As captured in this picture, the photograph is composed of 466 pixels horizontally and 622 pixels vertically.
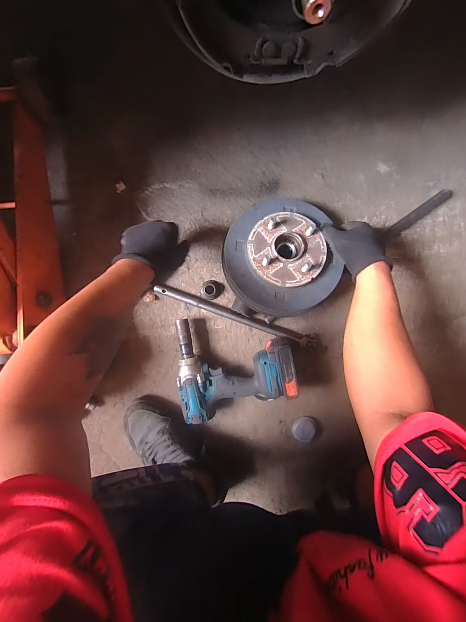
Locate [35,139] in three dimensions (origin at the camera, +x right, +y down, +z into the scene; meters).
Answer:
(-0.363, -0.316, 0.486)

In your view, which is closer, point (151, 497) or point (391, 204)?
point (151, 497)

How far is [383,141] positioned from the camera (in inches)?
22.25

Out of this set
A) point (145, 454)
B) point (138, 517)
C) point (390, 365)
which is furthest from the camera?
point (145, 454)

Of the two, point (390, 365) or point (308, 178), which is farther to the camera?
point (308, 178)

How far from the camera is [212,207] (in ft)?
1.85

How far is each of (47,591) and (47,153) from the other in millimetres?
674

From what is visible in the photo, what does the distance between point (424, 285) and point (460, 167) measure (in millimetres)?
268

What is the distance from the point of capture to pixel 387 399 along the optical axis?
302 millimetres

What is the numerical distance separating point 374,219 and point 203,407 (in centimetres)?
53.3

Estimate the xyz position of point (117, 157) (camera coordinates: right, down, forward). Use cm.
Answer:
(-24.1, -32.0, 55.1)

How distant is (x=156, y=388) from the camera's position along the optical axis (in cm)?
57.7

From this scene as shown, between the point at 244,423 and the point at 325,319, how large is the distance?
0.954 feet

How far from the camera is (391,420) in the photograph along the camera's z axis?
28.5cm

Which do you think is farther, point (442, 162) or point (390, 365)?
point (442, 162)

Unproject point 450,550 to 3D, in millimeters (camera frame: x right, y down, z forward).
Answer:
(148, 162, 179)

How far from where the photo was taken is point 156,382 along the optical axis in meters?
0.58

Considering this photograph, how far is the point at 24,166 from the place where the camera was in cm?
45.8

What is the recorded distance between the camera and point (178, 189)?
56.1cm

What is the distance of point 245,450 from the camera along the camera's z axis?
581mm

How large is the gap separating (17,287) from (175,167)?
0.37 metres

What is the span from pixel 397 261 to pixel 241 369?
412 mm

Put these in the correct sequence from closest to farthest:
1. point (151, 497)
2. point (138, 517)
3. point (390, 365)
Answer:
point (138, 517), point (151, 497), point (390, 365)
